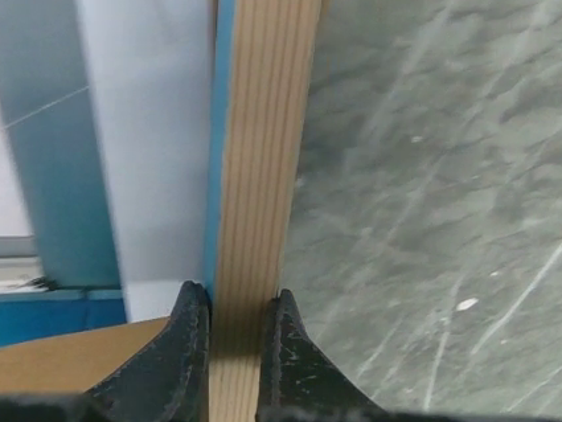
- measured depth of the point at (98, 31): 12 centimetres
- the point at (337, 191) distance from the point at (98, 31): 8 centimetres
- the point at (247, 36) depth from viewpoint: 10 centimetres
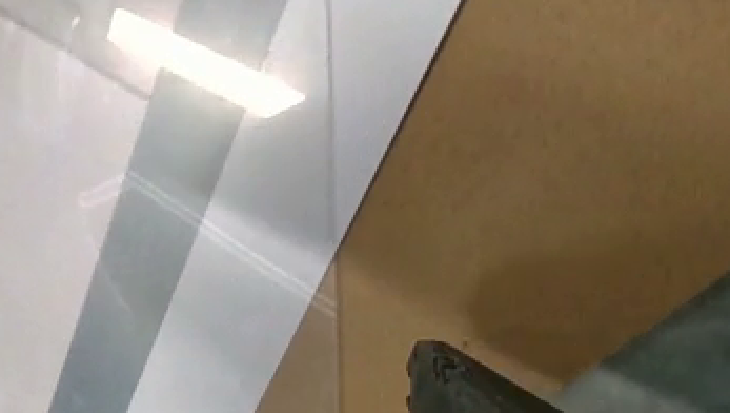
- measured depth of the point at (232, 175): 17 centimetres
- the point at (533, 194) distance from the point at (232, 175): 6 centimetres
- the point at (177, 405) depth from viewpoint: 20 centimetres
